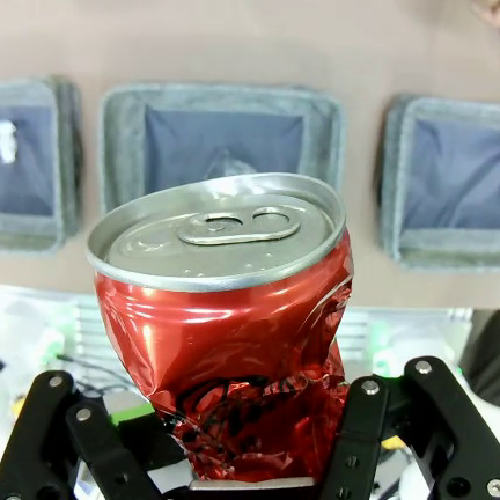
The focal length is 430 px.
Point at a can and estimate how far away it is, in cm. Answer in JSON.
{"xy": [223, 280], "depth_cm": 9.8}
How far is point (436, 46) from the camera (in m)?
0.507
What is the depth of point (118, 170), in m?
0.542
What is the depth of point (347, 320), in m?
0.799
